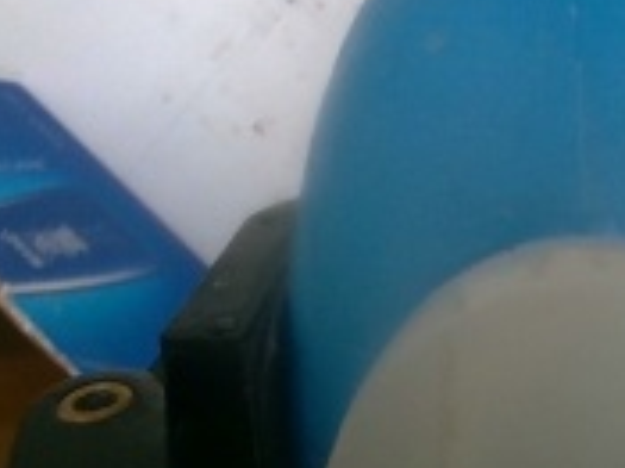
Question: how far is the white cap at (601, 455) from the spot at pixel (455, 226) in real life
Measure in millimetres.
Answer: Approximately 23 millimetres

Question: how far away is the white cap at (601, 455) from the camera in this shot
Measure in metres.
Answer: Approximately 0.05 metres

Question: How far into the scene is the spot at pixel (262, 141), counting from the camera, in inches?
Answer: Approximately 18 inches

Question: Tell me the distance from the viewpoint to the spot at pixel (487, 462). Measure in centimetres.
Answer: Approximately 5 centimetres

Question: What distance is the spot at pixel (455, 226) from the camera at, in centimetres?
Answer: Approximately 6 centimetres

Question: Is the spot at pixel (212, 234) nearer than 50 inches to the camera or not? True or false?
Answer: True

